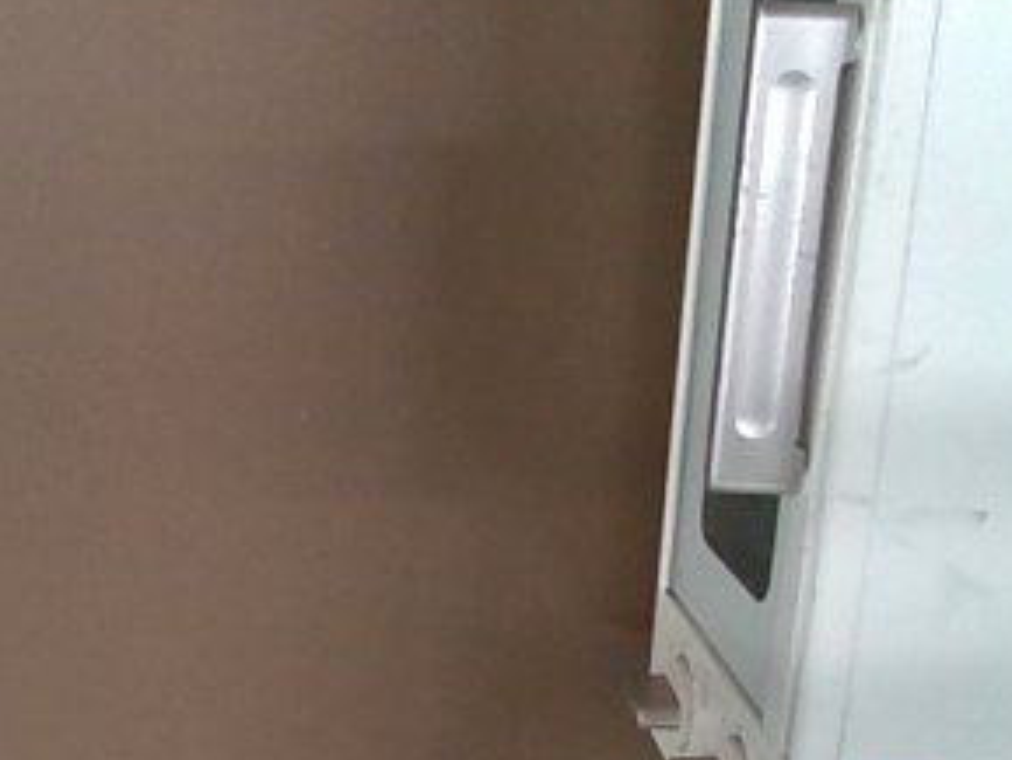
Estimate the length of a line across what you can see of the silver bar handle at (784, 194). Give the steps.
Real span ~ 13.3 cm
Edge pixels: (749, 490), (808, 4)
Apparent span = sqrt((808 - 749)**2 + (490 - 4)**2) = 490 px
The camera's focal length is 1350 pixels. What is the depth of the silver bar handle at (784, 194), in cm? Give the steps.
Depth = focal length * real span / apparent span = 1350 * 13.3 / 490 = 36.6 cm
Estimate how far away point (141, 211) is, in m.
0.548
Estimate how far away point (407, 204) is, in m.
0.551
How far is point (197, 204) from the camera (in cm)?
54.8
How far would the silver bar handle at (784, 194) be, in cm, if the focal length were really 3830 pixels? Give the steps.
Depth = focal length * real span / apparent span = 3830 * 13.3 / 490 = 104.0 cm
